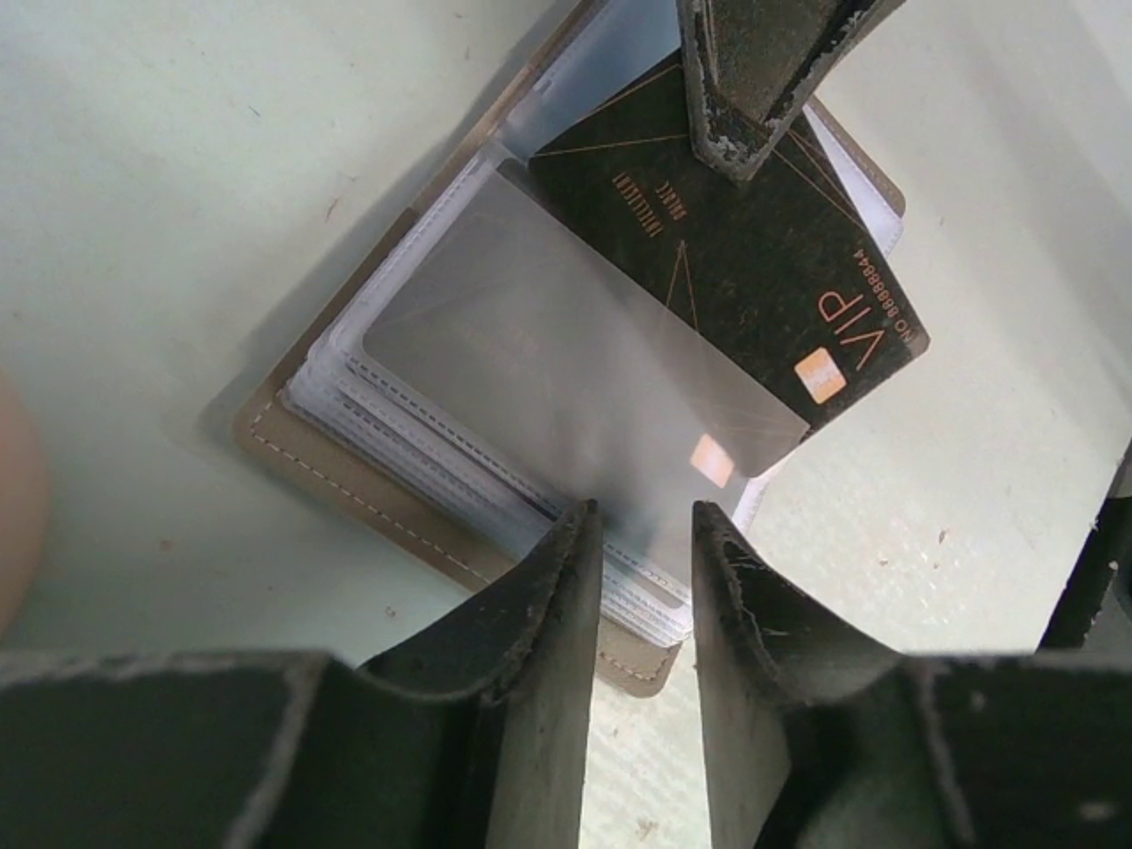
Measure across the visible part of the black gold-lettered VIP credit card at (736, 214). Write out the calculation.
Actual span ~ 8.8 cm
Endpoints: (604, 105), (912, 360)
Span in the image = sqrt((912 - 604)**2 + (360 - 105)**2) = 400 px
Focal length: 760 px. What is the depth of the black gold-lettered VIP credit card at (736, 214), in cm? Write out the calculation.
Depth = focal length * actual span / span in the image = 760 * 8.8 / 400 = 16.7 cm
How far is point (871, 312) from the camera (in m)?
0.171
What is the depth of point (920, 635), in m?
0.217
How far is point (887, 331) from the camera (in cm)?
17.2
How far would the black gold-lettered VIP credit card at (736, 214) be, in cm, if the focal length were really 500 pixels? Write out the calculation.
Depth = focal length * actual span / span in the image = 500 * 8.8 / 400 = 11.0 cm
